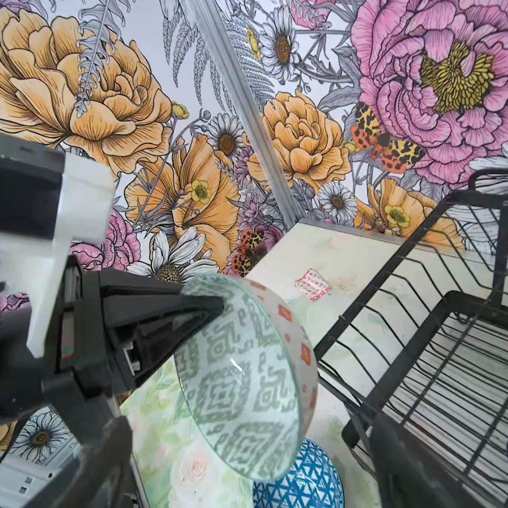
required lateral move for the blue floral bowl at (308, 487)	right
gripper-frame up/down to the blue floral bowl at (308, 487)	down by 32cm
fingertips to the blue floral bowl at (308, 487) along approach axis	15cm
